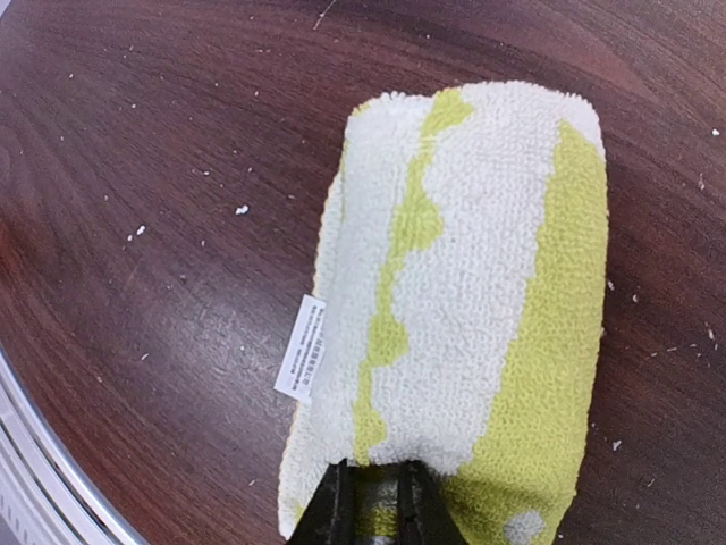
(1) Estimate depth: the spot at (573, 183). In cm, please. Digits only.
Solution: 6.6
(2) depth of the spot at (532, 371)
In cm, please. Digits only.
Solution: 6.5
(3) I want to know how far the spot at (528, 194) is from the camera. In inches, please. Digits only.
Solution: 2.6
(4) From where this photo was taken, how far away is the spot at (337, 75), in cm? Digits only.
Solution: 12.9
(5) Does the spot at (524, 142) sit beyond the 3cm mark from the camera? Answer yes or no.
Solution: Yes
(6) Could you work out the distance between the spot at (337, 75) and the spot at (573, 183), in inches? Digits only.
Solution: 3.8
